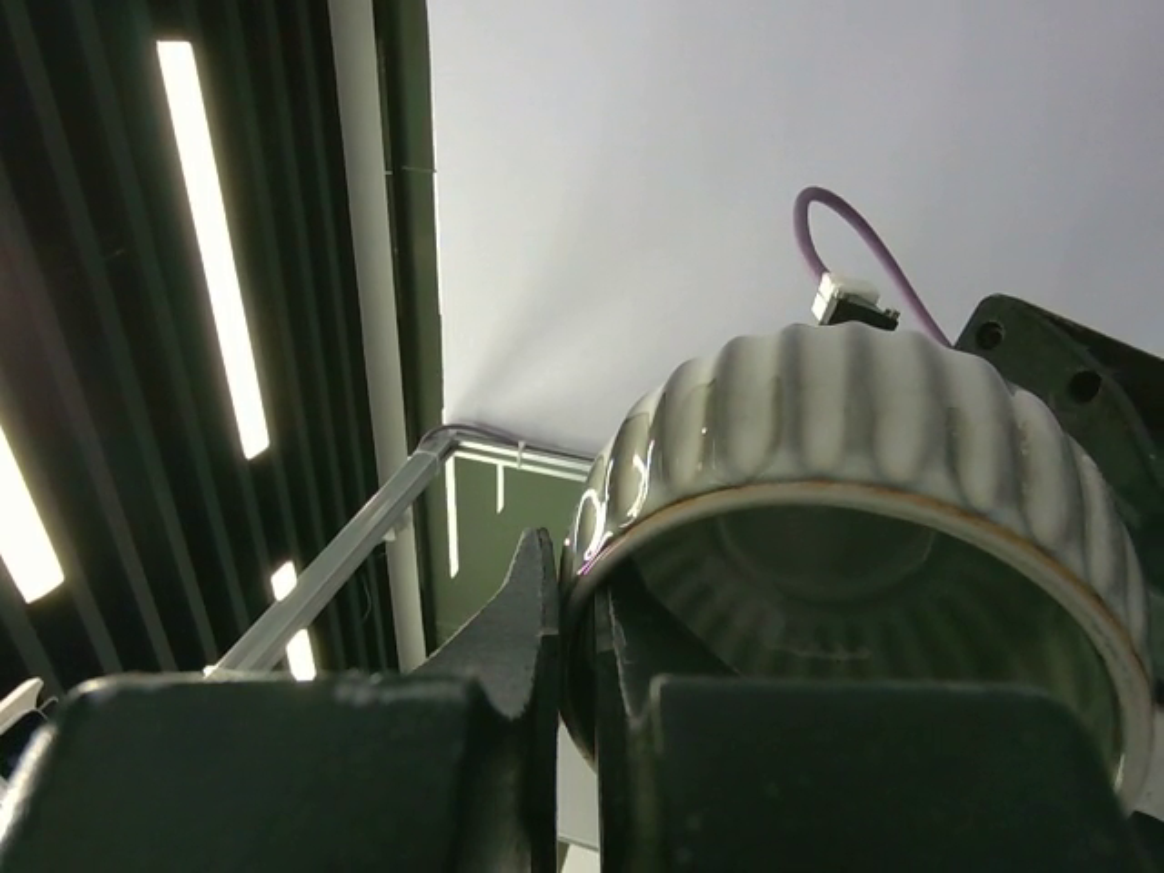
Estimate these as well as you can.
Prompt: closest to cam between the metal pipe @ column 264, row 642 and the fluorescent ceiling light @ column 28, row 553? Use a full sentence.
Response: In the comparison between the metal pipe @ column 264, row 642 and the fluorescent ceiling light @ column 28, row 553, the closer to the camera is the metal pipe.

